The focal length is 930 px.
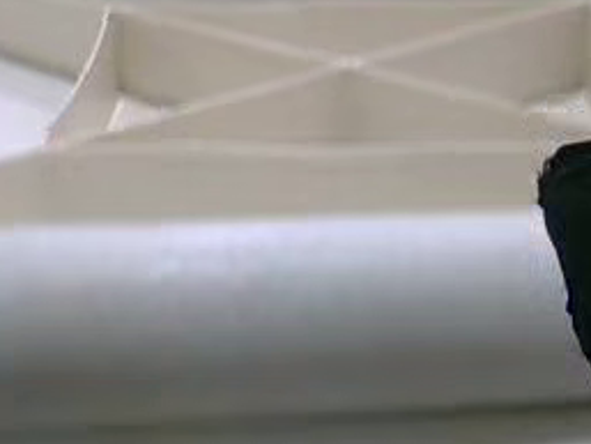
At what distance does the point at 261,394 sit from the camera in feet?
0.479

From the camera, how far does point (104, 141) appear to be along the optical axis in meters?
0.240

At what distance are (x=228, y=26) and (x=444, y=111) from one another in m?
0.096

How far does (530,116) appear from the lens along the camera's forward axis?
25.7 centimetres

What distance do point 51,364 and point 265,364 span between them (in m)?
0.033

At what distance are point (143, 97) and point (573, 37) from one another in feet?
0.482

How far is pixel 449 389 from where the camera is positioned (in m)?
0.150

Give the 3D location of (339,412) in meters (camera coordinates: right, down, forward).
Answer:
(0.006, 0.028, 0.149)

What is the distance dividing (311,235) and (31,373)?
50 millimetres

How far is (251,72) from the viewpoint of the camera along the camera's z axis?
0.304 m

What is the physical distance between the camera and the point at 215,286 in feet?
0.485

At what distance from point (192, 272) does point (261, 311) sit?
0.042 ft

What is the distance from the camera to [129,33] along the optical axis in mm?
331

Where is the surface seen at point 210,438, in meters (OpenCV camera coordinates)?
(-0.013, 0.032, 0.147)

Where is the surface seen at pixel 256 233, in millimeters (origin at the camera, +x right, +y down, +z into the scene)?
(-7, 2, 159)

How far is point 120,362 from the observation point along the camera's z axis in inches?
5.65

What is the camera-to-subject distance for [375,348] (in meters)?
0.146
